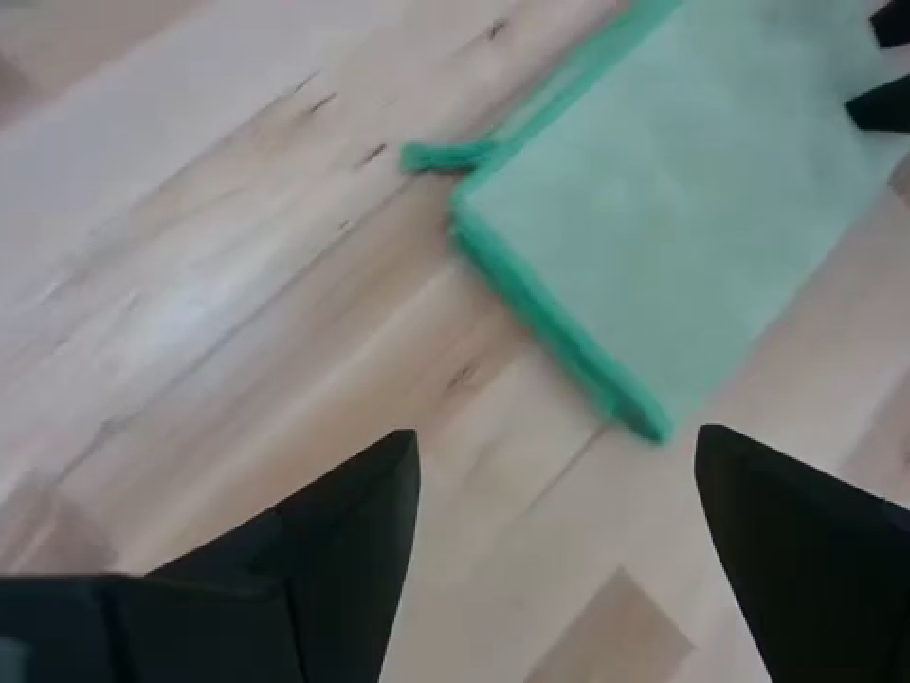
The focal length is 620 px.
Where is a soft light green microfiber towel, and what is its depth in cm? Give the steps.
Position in the image: (668, 190)
Opposite edges: (589, 41), (801, 282)
Size in the image = √((801 − 589)² + (282 − 41)²) = 321 px
Physical size ≈ 14.1 cm
Depth = focal length × physical size / size in the image = 620 × 14.1 / 321 = 27.2 cm
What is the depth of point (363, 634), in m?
0.08
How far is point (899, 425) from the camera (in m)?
0.28
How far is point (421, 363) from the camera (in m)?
0.23
